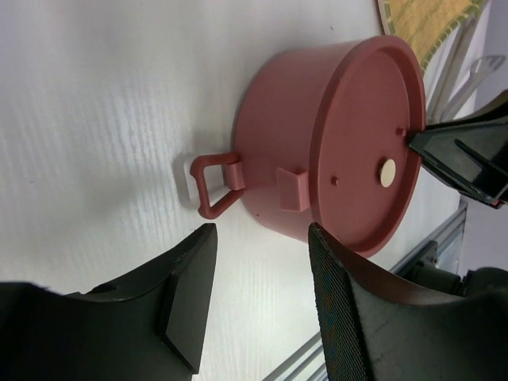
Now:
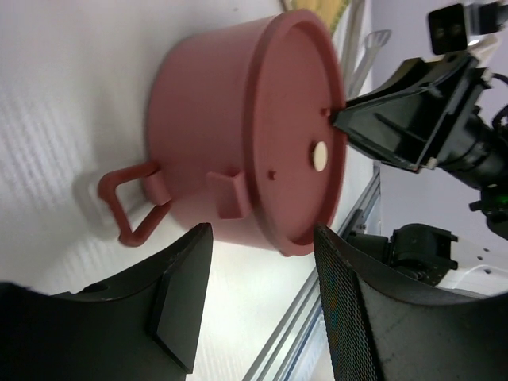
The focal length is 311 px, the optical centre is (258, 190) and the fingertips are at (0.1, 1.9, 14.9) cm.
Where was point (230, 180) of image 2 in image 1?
[295, 177]
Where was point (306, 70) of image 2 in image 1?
[386, 89]
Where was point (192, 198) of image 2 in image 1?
[262, 188]
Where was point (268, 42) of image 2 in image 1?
[349, 63]
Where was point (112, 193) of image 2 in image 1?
[200, 173]
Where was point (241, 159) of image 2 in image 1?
[308, 161]
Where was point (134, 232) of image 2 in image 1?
[210, 208]
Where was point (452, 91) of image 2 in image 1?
out of view
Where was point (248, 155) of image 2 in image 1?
[313, 159]
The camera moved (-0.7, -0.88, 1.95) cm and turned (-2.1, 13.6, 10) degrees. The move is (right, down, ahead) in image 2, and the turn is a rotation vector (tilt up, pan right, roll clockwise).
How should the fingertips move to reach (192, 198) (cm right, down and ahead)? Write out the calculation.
Match in image 1: (262, 188)
Lens distortion: small
Corrected for the turn = (262, 188) rotated by (2.1, -13.6, -10) degrees = (186, 182)
Parallax in y = 182 - 198 = -16 px
Pixels from centre = 182 - 190 = -8 px
Depth = (focal length · move down - pixels from centre · move ahead) / parallax = (311 · (-0.88) - (-8) · 1.95) / (-16) = (-273.68 - (-15.6)) / (-16) = -258.08 / (-16) = 16.1 cm
Right of the camera = (x - centre x) · depth / focal length = (192 - 258) · 16.1 / 311 = -3.4 cm
Down from the camera = (y - centre y) · depth / focal length = (198 - 190) · 16.1 / 311 = 0.4 cm
Offset = (right, down, depth) - fingertips = (-3.4, 0.4, 16.1) - (0.1, 1.9, 14.9) = (-3.5, -1.5, 1.2) cm
Between the fingers? no
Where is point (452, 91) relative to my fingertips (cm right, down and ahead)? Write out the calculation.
Match in image 1: out of view, so can't triangulate
Estimated depth ≈ 24.6 cm
Right of the camera ≈ 15.5 cm
Down from the camera ≈ -8.0 cm
Offset = (right, down, depth) - fingertips = (15.5, -8.0, 24.6) - (0.1, 1.9, 14.9) = (15.4, -9.9, 9.7) cm
Between the fingers? no
